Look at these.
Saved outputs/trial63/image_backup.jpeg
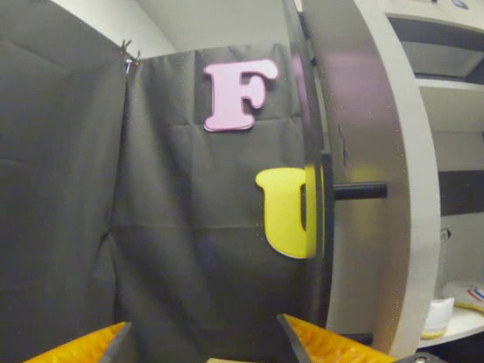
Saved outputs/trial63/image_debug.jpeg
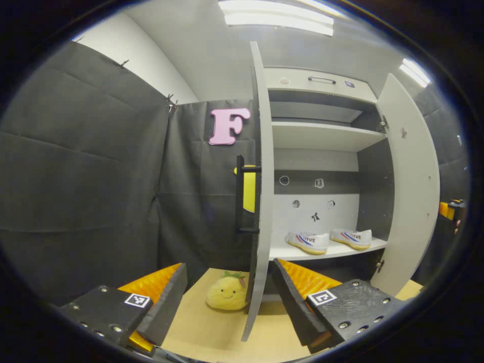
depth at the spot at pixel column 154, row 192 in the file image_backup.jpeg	304 mm
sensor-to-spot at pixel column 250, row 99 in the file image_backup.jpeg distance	326 mm
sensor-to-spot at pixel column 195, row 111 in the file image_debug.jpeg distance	348 mm
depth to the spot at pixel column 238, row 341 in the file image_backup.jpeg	278 mm
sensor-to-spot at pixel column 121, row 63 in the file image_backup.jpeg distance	336 mm
